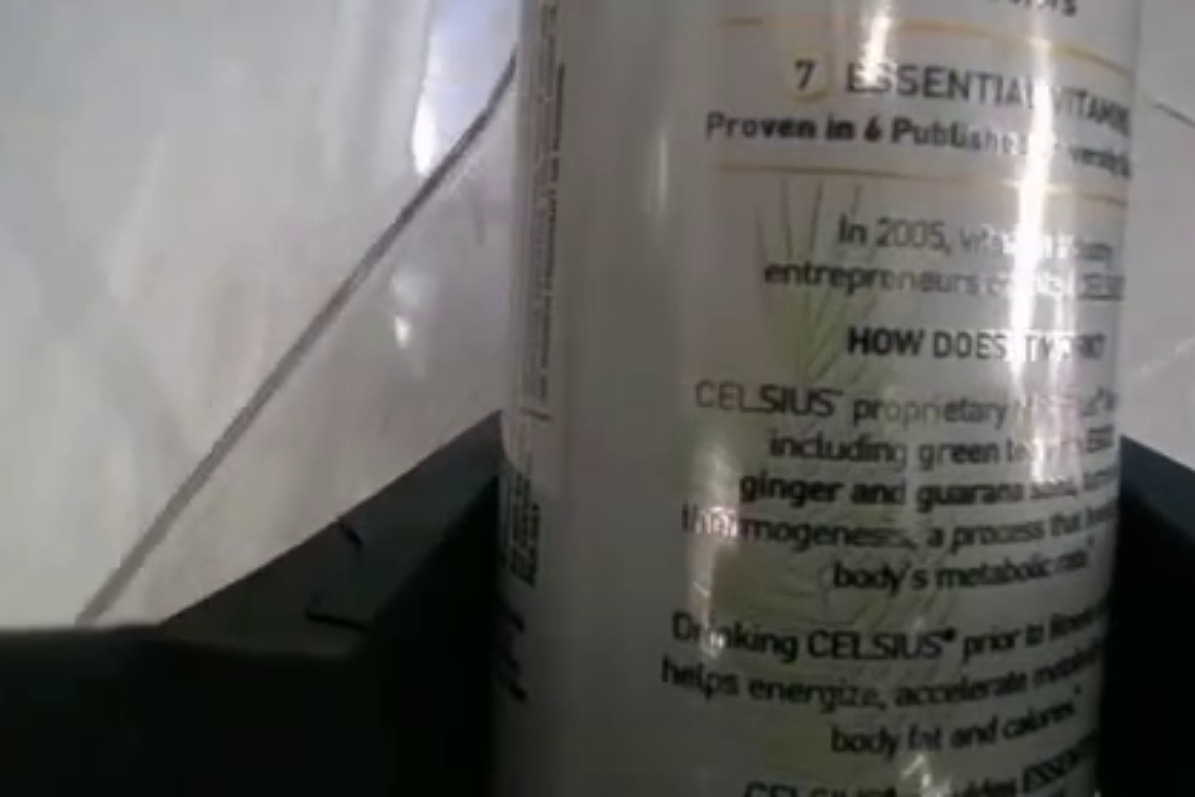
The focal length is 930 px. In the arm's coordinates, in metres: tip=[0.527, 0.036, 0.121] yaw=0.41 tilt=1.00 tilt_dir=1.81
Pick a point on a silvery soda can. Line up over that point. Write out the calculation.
Silvery soda can: at (843, 282)
Going straight down, the gripper lands at: (777, 440)
Error right in the image ≈ -0.012 m (measured parallel to the ground, though from here the point appears right of the landing spot)
Error up in the image ≈ -0.011 m (measured parallel to the ground, though from here the point appears above the landing spot)
Image right, in the arm's axes = (cos(yaw), sin(yaw)) = (cos(0.41), sin(0.41)) = (0.917, 0.399)
Image up, in the arm's axes = (-sin(yaw), cos(yaw)) = (-0.399, 0.917)
Move = error right × image right + error up × image up = -0.012 × (0.917, 0.399) + (-0.011) × (-0.399, 0.917) = (-0.007, -0.015) m
Target = tip + move = (0.527, 0.036) + (-0.007, -0.015) = (0.520, 0.021) m
Distance to move = √((-0.007)² + (-0.015)²) = 0.017 m
Lined up already (within 0.02 m)? 0.017 < 0.02, so yes
